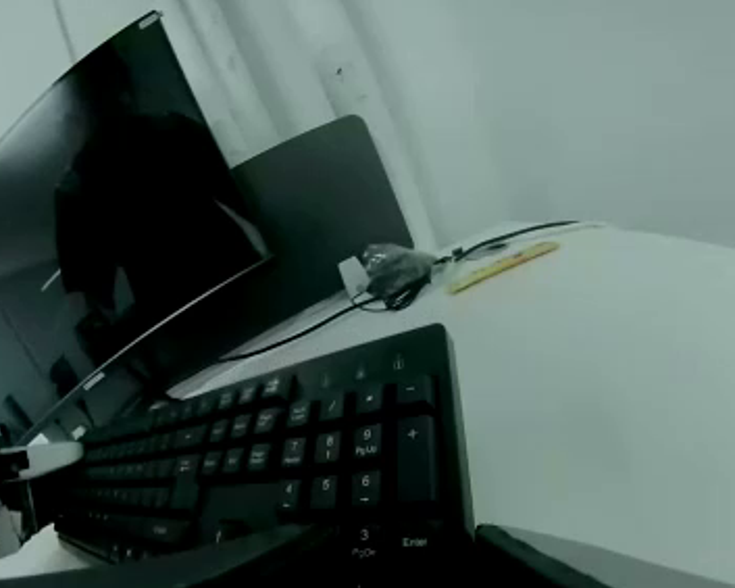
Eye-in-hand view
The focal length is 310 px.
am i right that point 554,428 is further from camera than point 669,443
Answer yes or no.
Yes
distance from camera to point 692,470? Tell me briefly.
In camera coordinates, point 692,470 has a depth of 7.5cm.
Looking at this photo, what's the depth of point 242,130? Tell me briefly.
The z-distance from the camera to point 242,130 is 51.0cm.
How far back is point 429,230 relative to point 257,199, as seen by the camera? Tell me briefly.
The front-to-back separation from point 257,199 back to point 429,230 is 11.4cm.
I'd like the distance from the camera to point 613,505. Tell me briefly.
The estimated depth of point 613,505 from the camera is 8.2cm.
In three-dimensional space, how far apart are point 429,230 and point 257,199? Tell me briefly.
Going straight from point 429,230 to point 257,199 covers 29.8cm.
